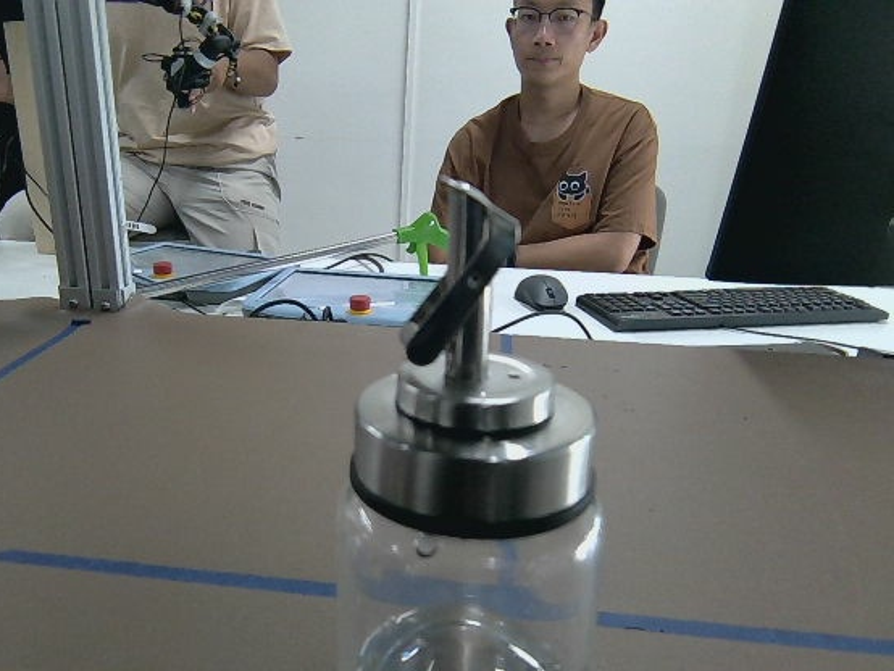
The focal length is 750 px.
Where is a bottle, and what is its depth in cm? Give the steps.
Position in the image: (472, 520)
Edge pixels: (350, 477), (593, 477)
Size in the image = 593 − 350 = 243 px
Real size ≈ 4.9 cm
Depth = focal length × real size ÷ size in the image = 750 × 4.9 ÷ 243 = 15.1 cm
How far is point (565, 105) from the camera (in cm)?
154.1
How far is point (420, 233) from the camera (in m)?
1.202
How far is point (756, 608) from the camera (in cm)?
35.4
